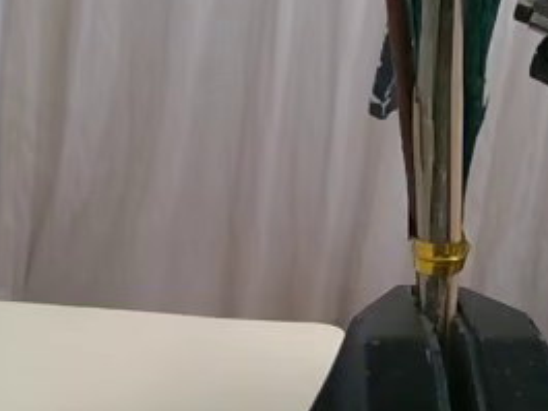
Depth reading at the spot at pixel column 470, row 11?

roughly 8.0 centimeters

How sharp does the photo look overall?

It is rather soft and low in detail.

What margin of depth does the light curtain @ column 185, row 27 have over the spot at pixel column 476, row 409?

roughly 102.2 centimeters

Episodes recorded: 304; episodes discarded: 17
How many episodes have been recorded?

304 episodes

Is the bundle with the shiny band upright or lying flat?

Upright

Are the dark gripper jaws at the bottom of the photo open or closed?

Closed on the bundle

